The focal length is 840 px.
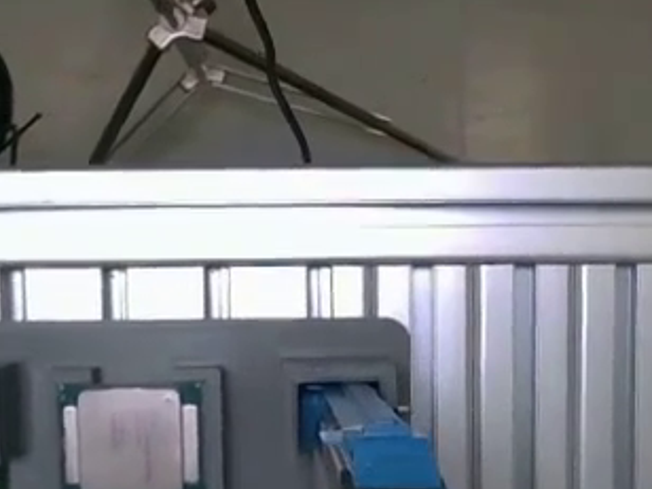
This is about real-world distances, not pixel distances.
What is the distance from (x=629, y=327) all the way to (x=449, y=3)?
2.993ft

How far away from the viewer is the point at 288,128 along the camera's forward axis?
1123 mm

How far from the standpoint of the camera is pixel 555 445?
12.64 inches

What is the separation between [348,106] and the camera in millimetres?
1088

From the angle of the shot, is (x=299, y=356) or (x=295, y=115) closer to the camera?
(x=299, y=356)

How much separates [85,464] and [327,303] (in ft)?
0.353

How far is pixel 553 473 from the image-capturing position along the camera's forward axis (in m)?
0.320

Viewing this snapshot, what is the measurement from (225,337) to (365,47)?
89.5 centimetres

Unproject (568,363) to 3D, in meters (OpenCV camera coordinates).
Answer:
(0.095, 0.046, 0.325)

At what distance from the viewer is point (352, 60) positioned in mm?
1151

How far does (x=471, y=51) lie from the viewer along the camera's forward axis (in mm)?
1161

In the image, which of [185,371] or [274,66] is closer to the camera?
[185,371]

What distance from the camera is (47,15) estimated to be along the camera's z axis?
1141mm

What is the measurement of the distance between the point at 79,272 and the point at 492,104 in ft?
2.994

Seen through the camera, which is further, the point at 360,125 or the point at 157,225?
the point at 360,125

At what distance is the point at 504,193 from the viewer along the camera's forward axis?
328 millimetres

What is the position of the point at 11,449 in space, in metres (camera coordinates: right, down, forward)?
(-0.114, 0.075, 0.298)

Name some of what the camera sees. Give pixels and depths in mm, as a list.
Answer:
- chip (130, 449): 297 mm
